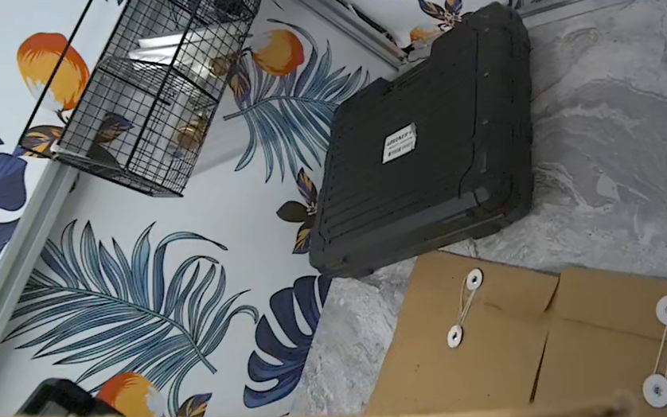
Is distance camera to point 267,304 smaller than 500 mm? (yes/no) No
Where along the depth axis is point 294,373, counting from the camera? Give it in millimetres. Maybe 926 mm.
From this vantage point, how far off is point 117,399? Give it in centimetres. 80.3 cm from the camera.
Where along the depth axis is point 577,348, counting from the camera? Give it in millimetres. It's roughly 478 mm from the lens.
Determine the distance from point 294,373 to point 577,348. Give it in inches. Straight line: 21.5 in.
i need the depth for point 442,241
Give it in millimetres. 653 mm, roughly.
